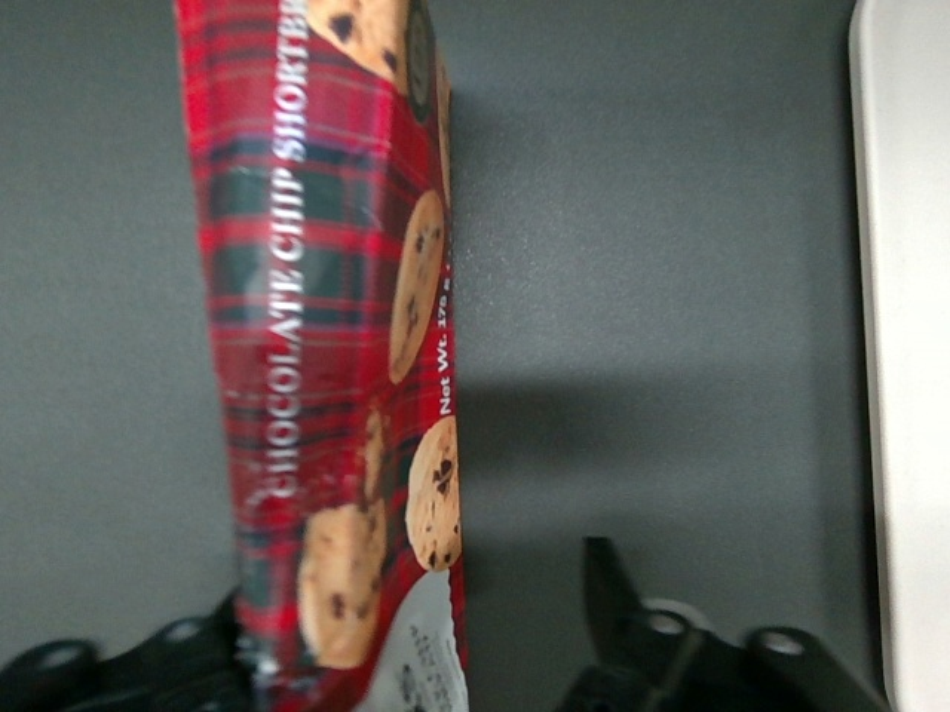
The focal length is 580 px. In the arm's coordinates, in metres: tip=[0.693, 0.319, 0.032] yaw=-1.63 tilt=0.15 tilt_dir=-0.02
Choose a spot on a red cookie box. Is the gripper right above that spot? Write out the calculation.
Red cookie box: at (328, 297)
Spot straight below the gripper: (437, 545)
Offset right in the picture ≈ -0.013 m
Offset up in the picture ≈ 0.065 m
Picture right, in the arm's axes = (cos(yaw), sin(yaw)) = (cos(-1.63), sin(-1.63)) = (-0.059, -0.998)
Picture up, in the arm's axes = (-sin(yaw), cos(yaw)) = (0.998, -0.059)
Move = offset right × picture right + offset up × picture up = -0.013 × (-0.059, -0.998) + 0.065 × (0.998, -0.059) = (0.066, 0.009) m
Goal = tip + move = (0.693, 0.319) + (0.066, 0.009) = (0.759, 0.328) m
Distance to move = √(0.066² + 0.009²) = 0.067 m
Lined up (within 0.02 m)? 0.067 ≥ 0.02, so no
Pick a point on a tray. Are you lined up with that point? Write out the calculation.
Tray: at (906, 373)
Spot straight below the gripper: (437, 545)
Offset right in the picture ≈ 0.148 m
Offset up in the picture ≈ 0.047 m
Picture right, in the arm's axes = (cos(yaw), sin(yaw)) = (cos(-1.63), sin(-1.63)) = (-0.059, -0.998)
Picture up, in the arm's axes = (-sin(yaw), cos(yaw)) = (0.998, -0.059)
Move = offset right × picture right + offset up × picture up = 0.148 × (-0.059, -0.998) + 0.047 × (0.998, -0.059) = (0.038, -0.150) m
Goal = tip + move = (0.693, 0.319) + (0.038, -0.150) = (0.731, 0.169) m
Distance to move = √(0.038² + (-0.150)²) = 0.155 m
Lined up (within 0.02 m)? 0.155 ≥ 0.02, so no
